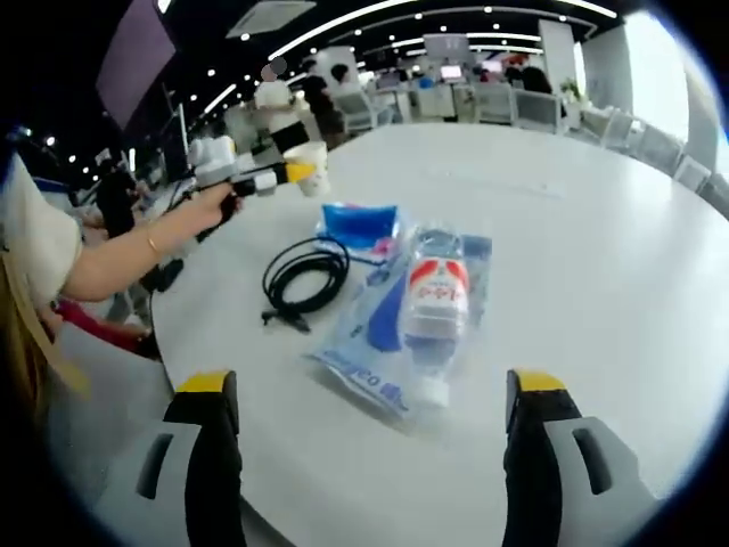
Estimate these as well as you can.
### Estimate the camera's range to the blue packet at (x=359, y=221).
32.8 cm

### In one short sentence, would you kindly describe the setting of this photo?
It is a busy indoor space like an office, with a large white table in front.

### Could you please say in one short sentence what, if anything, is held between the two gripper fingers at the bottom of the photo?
The gripper at the bottom of the photo isn't holding anything.

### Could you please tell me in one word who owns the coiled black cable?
Unknown

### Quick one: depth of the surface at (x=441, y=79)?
226.2 cm

